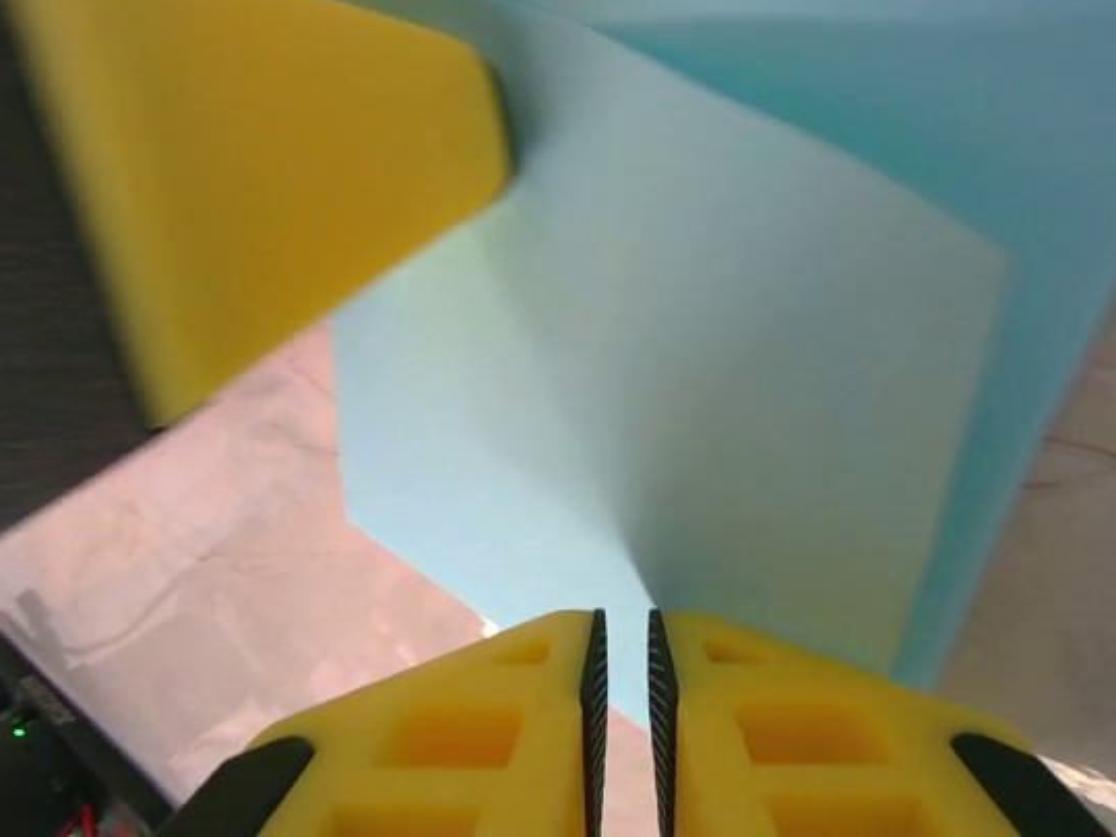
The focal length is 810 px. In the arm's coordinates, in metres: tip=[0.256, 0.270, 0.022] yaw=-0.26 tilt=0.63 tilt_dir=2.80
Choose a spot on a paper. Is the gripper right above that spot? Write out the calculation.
Paper: pixel (691, 362)
Going straight down, the gripper lands at: (682, 593)
Offset right in the image ≈ 0.001 m
Offset up in the image ≈ 0.032 m
Image right, in the arm's axes = (cos(yaw), sin(yaw)) = (cos(-0.26), sin(-0.26)) = (0.966, -0.257)
Image up, in the arm's axes = (-sin(yaw), cos(yaw)) = (0.257, 0.966)
Move = offset right × image right + offset up × image up = 0.001 × (0.966, -0.257) + 0.032 × (0.257, 0.966) = (0.009, 0.031) m
Target = tip + move = (0.256, 0.270) + (0.009, 0.031) = (0.265, 0.301) m
Distance to move = √(0.009² + 0.031²) = 0.032 m
Lined up (within 0.02 m)? 0.032 ≥ 0.02, so no
